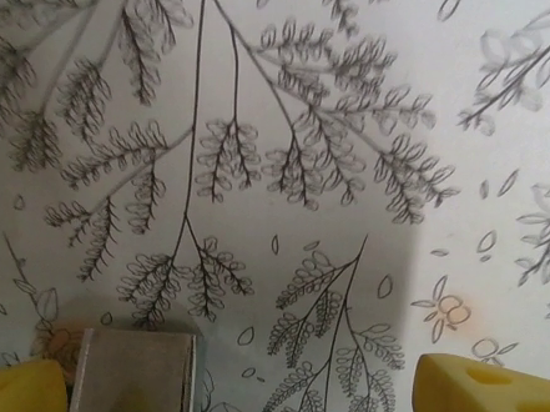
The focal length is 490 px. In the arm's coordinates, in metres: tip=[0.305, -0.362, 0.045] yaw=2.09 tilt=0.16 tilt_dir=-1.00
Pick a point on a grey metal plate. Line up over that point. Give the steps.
Grey metal plate: at (132, 385)
Spot straight below the gripper: (255, 294)
Error right in the image ≈ -0.027 m
Error up in the image ≈ -0.016 m
Image right, in the arm's axes = (cos(yaw), sin(yaw)) = (cos(2.09), sin(2.09)) = (-0.496, 0.868)
Image up, in the arm's axes = (-sin(yaw), cos(yaw)) = (-0.868, -0.496)
Move = error right × image right + error up × image up = -0.027 × (-0.496, 0.868) + (-0.016) × (-0.868, -0.496) = (0.027, -0.015) m
New position = tip + move = (0.305, -0.362) + (0.027, -0.015) = (0.332, -0.377) m
Length of the move = √(0.027² + (-0.015)²) = 0.031 m
Lined up before the move (within 0.02 m)? 0.031 ≥ 0.02, so no
